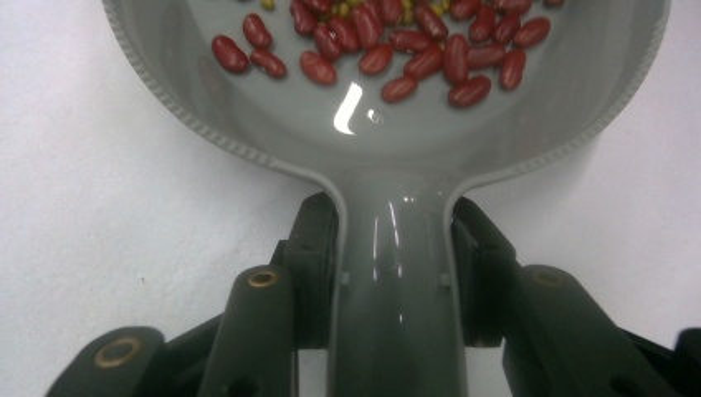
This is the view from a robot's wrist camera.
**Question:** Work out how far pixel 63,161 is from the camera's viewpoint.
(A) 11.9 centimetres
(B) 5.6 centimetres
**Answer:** A

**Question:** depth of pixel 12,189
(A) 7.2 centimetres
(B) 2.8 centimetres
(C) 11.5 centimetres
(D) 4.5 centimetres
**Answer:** C

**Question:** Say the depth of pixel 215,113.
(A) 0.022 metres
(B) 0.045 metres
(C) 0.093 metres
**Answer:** C

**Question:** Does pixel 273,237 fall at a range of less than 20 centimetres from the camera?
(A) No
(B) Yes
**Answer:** B

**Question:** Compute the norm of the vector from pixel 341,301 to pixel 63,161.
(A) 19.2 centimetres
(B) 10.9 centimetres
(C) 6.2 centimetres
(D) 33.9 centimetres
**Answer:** B

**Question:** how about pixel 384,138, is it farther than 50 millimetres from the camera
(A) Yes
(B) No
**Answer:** A

